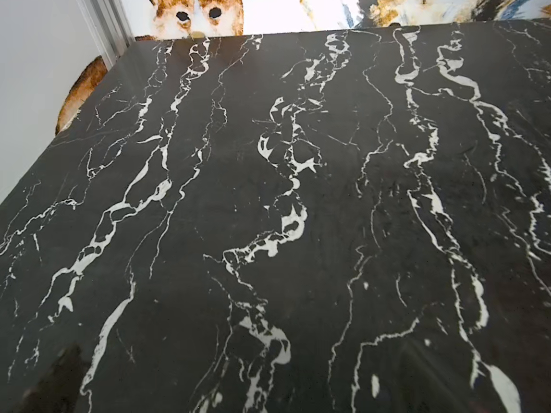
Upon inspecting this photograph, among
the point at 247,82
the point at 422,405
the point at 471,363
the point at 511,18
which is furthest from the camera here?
the point at 511,18

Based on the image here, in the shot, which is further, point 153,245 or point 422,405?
point 153,245

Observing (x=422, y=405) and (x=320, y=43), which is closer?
(x=422, y=405)

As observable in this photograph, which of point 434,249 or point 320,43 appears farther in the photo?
point 320,43

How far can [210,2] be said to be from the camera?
0.40 metres

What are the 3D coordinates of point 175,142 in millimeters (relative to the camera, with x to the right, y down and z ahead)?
(-91, -54, 277)

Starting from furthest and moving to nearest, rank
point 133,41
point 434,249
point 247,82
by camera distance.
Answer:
1. point 133,41
2. point 247,82
3. point 434,249

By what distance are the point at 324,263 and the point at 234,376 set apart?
76 mm

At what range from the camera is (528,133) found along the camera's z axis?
9.85 inches

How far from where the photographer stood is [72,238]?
22.3 cm

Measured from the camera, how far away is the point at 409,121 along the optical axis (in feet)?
0.88

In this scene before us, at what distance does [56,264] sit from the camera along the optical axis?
0.693ft

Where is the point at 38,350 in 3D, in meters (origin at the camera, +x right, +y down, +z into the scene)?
(-0.136, 0.077, 0.179)

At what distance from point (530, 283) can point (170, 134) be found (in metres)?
0.27

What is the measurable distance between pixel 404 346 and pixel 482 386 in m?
0.03

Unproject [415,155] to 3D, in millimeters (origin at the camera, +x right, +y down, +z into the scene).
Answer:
(101, -36, 246)

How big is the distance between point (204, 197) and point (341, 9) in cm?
30.2

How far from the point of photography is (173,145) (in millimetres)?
275

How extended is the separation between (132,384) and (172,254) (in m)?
0.07

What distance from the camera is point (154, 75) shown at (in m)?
0.35

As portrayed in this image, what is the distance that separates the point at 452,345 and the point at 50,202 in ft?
0.94

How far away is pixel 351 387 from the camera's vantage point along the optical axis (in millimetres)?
163

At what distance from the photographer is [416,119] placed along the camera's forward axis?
0.27m
